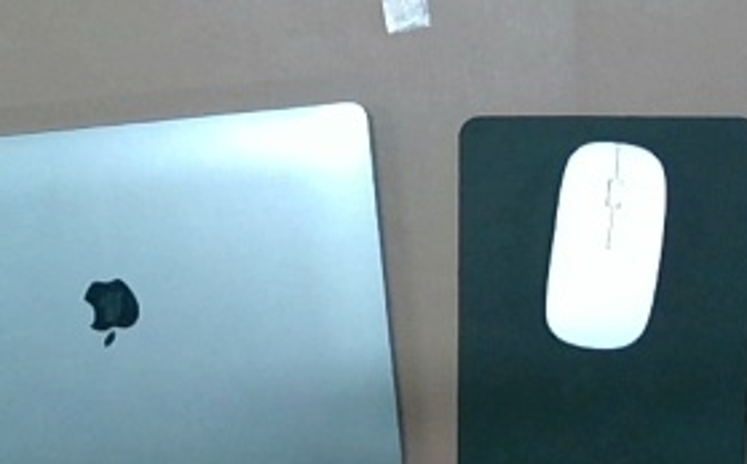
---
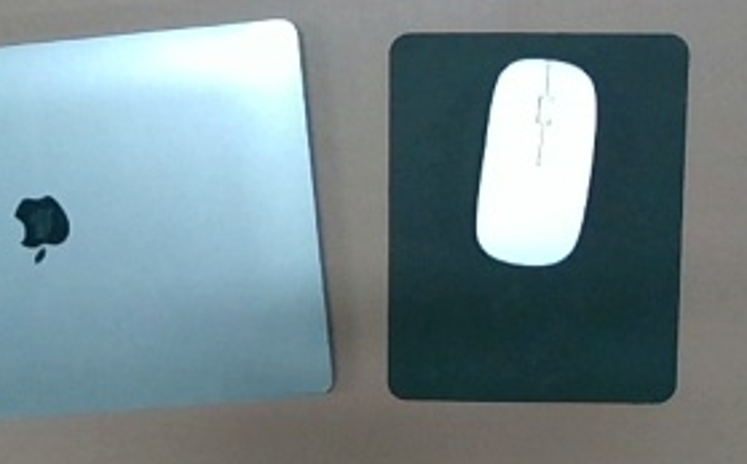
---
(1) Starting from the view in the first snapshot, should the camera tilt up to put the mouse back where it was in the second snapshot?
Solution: No.
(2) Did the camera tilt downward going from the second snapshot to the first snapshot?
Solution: No.
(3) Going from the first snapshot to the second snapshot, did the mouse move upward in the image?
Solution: Yes.
